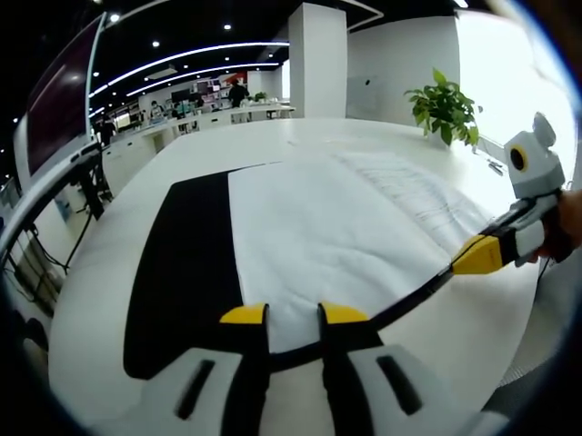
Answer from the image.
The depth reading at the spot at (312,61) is 206.7 centimetres.
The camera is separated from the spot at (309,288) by 13.3 centimetres.
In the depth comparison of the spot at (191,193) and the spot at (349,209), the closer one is the spot at (349,209).
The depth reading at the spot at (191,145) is 56.9 centimetres.
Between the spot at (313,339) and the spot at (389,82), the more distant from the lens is the spot at (389,82).
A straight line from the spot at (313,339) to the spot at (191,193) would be 26.3 centimetres long.
